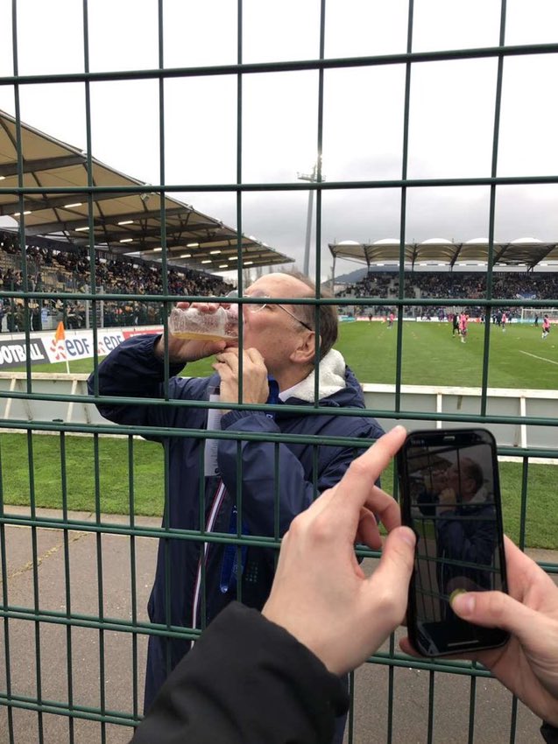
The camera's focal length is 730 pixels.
Looking at the picture, what's the actual width of the smartphone at (451, 534)? No need to be exact. Reply in plain English. Answer: Around 0.06 metres, I'd say.
So how long's the smartphone at (451, 534)? No need to be exact. Reply in plain English. Answer: Probably 0.14 metres.
Quick one: depth of the smartphone at (451, 534)? No need to be exact. Reply in plain English. Answer: Close to 0.47 metres.
